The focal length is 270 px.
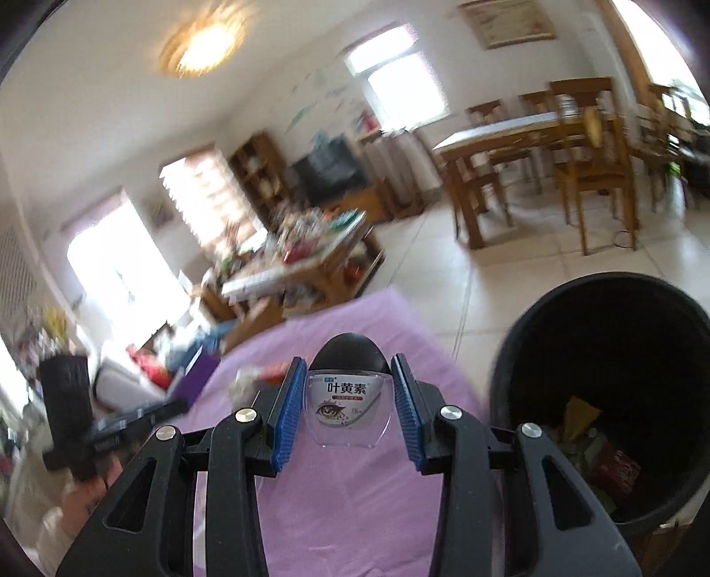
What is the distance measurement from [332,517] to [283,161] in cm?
453.1

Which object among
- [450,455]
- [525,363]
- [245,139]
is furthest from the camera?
[245,139]

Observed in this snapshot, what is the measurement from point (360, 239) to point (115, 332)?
10.420 ft

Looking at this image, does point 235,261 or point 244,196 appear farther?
point 244,196

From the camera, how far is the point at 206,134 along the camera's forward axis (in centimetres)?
364.5

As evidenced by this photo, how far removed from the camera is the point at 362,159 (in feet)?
10.183

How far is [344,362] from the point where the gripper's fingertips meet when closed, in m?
0.016

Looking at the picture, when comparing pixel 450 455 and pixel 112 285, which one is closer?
pixel 450 455

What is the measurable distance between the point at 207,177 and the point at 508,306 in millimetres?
4513

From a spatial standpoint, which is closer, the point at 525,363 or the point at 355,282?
the point at 525,363

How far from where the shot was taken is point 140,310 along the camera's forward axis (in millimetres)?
2816

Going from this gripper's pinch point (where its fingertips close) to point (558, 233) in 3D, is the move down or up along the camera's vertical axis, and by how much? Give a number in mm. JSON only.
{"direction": "up", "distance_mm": 499}

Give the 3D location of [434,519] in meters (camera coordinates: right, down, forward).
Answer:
(0.063, 0.161, 0.145)

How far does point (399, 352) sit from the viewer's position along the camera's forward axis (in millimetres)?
319

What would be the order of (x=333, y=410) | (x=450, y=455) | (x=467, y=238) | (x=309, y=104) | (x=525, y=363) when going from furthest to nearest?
(x=309, y=104) → (x=467, y=238) → (x=525, y=363) → (x=333, y=410) → (x=450, y=455)

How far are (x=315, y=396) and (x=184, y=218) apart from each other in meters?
4.301

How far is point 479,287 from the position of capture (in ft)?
4.916

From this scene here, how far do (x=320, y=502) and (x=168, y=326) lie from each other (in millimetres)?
3225

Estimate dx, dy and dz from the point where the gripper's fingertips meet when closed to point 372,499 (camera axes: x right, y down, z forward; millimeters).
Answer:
(19, 129, 53)

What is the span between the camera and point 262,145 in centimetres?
362.5

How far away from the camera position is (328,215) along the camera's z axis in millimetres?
2285

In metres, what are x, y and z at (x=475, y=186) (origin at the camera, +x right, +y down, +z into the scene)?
(0.936, -0.835, 1.742)

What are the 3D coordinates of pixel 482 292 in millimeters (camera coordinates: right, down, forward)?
(774, -40, 1449)

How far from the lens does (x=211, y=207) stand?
150.00 inches

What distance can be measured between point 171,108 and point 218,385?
151.90 inches

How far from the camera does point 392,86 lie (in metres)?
2.605

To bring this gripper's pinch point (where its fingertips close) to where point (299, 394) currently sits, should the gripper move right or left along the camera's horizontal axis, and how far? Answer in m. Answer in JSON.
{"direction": "left", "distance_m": 0.021}
